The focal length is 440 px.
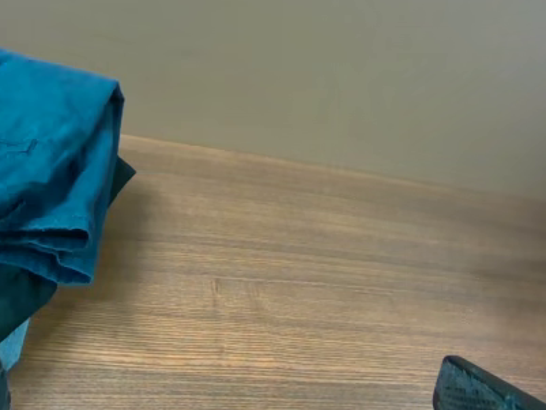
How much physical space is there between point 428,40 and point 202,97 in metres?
0.297

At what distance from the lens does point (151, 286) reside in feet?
1.128

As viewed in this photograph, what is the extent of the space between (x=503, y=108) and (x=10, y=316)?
2.220ft

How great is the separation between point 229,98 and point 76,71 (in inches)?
9.57

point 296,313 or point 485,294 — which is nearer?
point 296,313

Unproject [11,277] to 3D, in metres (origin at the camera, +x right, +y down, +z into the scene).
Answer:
(-0.149, 0.041, 0.235)

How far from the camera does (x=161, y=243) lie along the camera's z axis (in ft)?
1.302

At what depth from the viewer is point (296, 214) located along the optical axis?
513 millimetres

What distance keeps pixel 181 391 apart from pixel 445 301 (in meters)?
0.285

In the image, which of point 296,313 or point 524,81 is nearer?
point 296,313

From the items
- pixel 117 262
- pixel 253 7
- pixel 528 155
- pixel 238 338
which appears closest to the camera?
pixel 238 338

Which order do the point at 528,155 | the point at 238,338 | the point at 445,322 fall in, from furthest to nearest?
the point at 528,155 → the point at 445,322 → the point at 238,338

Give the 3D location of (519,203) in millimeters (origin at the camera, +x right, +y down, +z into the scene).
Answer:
(390, -1, 746)

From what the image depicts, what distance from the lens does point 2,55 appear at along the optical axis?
34.3 centimetres

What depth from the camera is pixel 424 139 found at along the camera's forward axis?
0.673 metres

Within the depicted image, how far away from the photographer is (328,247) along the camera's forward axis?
470mm

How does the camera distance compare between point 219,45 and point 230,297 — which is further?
point 219,45

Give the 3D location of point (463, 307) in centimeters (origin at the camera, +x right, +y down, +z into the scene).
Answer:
(18.3, 9.9, 44.5)

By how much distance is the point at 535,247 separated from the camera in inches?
24.24

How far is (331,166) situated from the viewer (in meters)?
0.665

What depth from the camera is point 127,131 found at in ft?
1.888

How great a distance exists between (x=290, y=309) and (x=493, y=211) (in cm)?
44.9

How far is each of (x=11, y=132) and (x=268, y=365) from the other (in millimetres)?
242
